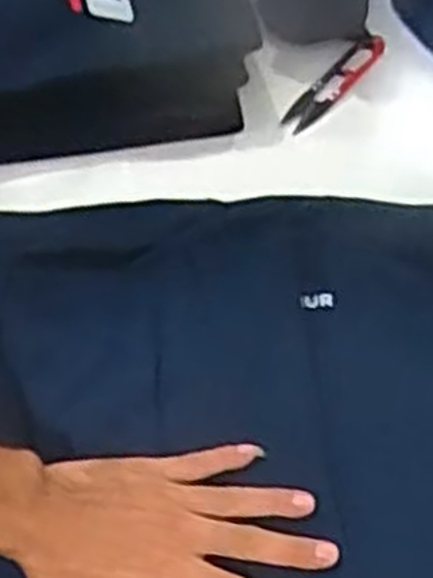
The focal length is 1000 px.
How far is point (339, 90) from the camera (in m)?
0.792
